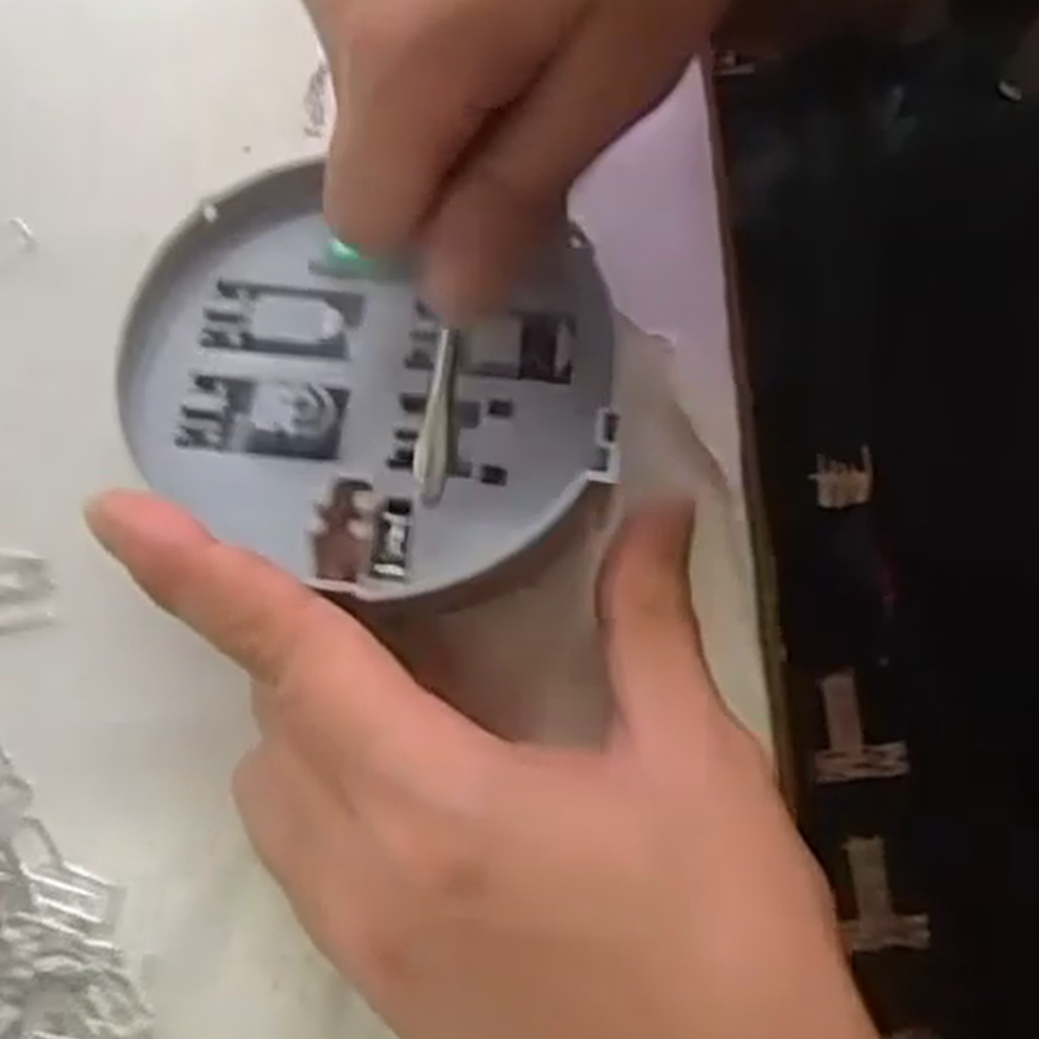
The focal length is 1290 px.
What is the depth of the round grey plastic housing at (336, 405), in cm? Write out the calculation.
Edge pixels: (115, 374), (616, 374)
Physical span ≈ 10.7 cm
Span in the image = 616 - 115 = 501 px
Depth = focal length * physical span / span in the image = 1290 * 10.7 / 501 = 27.6 cm
